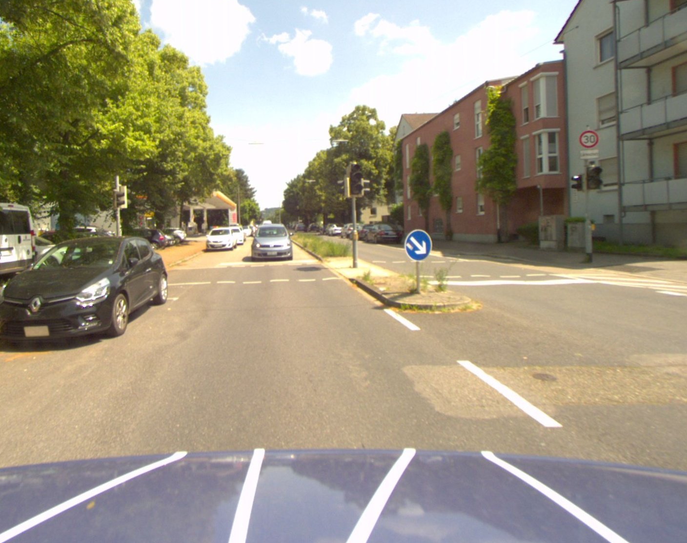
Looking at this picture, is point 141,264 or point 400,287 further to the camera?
point 400,287

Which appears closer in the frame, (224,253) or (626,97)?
(626,97)

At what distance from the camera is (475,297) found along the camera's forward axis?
34.0ft

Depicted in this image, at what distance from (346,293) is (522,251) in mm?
14770

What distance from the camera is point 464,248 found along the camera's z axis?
27374mm

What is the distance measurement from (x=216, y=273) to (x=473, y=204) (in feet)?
62.9

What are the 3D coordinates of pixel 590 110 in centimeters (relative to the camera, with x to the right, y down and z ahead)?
(1090, -745, 2215)

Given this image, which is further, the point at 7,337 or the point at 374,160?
the point at 374,160

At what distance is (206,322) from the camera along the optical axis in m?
7.51

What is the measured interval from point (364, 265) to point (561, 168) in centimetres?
1245

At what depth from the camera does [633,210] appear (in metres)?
20.5

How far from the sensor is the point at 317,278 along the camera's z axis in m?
13.5

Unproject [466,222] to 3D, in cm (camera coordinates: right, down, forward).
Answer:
(748, -325, 3042)

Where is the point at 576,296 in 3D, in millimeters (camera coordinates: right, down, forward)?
(4828, 462, 10809)

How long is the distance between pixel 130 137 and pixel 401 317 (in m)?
12.0

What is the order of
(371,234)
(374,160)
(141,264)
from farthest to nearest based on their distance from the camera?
1. (374,160)
2. (371,234)
3. (141,264)

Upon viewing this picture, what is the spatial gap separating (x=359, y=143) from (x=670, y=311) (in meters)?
49.0

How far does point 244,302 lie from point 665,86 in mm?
18117

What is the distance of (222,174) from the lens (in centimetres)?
3354

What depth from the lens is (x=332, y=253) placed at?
1862cm

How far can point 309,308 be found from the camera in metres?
9.00

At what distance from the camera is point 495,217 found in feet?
88.3

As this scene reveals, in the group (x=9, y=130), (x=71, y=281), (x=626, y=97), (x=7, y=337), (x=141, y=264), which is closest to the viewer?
(x=7, y=337)
